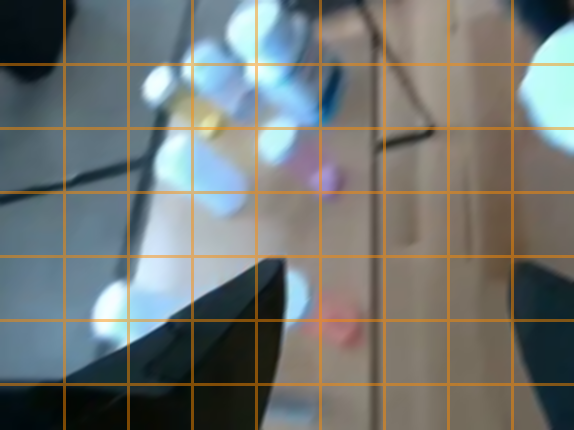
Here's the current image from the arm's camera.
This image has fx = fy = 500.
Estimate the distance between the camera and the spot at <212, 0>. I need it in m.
2.47 metres
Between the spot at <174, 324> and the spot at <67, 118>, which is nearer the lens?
The spot at <174, 324>
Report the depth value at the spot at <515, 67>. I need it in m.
0.44 metres
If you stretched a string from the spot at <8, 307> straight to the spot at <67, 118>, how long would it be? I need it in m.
0.99 metres
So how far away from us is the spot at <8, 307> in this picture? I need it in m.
2.33 metres
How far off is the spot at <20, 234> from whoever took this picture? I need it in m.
2.52 metres
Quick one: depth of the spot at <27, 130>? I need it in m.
2.93 metres
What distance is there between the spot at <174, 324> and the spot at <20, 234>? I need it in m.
2.72 metres
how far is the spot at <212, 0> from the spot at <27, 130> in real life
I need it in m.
1.28 metres
